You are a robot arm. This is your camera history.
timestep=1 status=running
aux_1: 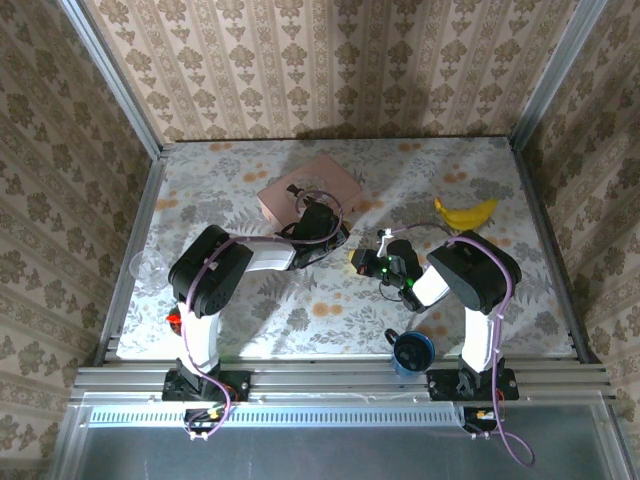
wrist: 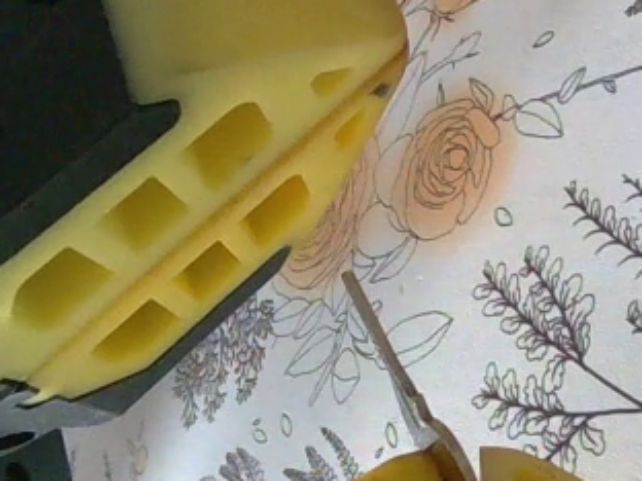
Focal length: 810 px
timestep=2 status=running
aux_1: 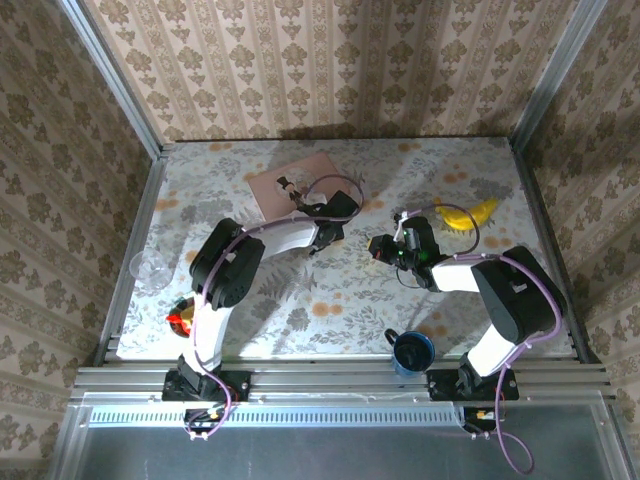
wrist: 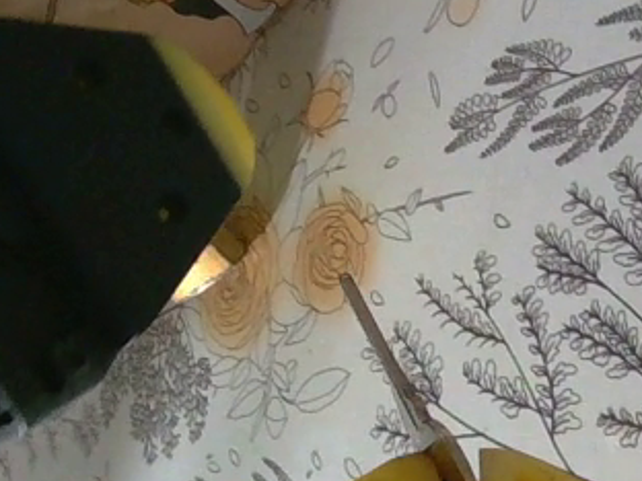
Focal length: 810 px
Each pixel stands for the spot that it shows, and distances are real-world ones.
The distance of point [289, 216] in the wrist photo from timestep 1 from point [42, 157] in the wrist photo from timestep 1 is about 3.9 centimetres.
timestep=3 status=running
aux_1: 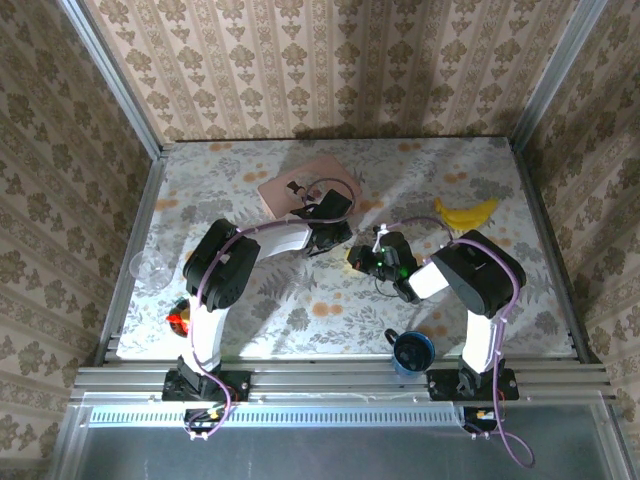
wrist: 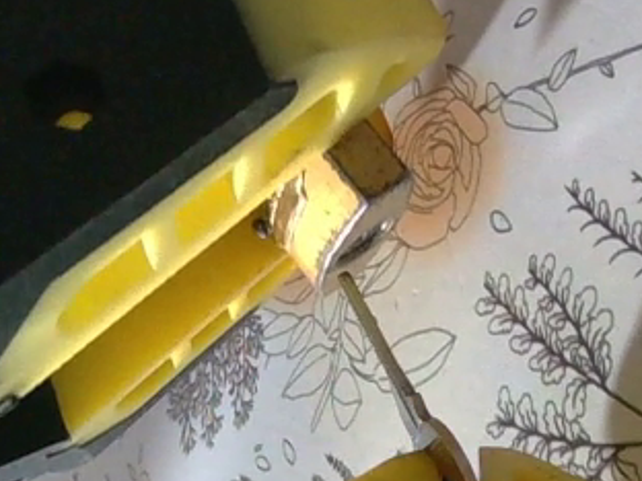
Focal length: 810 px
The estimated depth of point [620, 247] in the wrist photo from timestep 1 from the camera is 10.2 centimetres.
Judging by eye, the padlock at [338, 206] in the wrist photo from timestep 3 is 8.9 centimetres from the camera.
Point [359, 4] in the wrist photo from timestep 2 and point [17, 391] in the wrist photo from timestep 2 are 11.5 centimetres apart.
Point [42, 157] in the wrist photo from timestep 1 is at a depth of 7.2 centimetres.
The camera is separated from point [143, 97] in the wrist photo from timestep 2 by 15.4 centimetres.
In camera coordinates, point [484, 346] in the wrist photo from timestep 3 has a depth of 11.1 centimetres.
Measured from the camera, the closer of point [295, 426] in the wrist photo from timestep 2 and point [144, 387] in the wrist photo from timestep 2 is point [295, 426] in the wrist photo from timestep 2.
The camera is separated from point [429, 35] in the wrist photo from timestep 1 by 15.6 centimetres.
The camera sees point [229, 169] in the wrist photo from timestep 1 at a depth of 8.8 centimetres.
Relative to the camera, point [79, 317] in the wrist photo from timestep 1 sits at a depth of 8.9 centimetres.
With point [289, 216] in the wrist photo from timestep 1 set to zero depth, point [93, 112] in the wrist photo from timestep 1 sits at -3.3 centimetres.
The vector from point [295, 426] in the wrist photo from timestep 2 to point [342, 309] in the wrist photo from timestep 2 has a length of 3.2 centimetres.
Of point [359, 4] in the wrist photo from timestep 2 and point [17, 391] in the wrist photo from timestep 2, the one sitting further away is point [359, 4] in the wrist photo from timestep 2.
